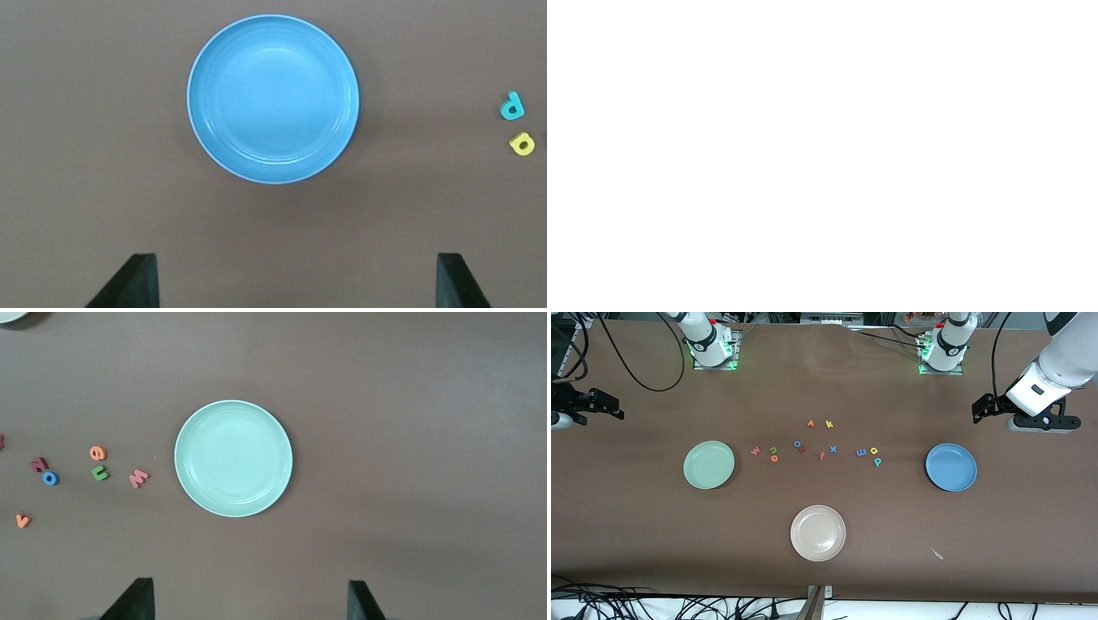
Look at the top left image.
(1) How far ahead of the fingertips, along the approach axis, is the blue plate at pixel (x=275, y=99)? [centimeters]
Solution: 39.9 cm
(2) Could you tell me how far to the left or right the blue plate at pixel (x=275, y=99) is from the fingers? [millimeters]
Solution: Left by 53 mm
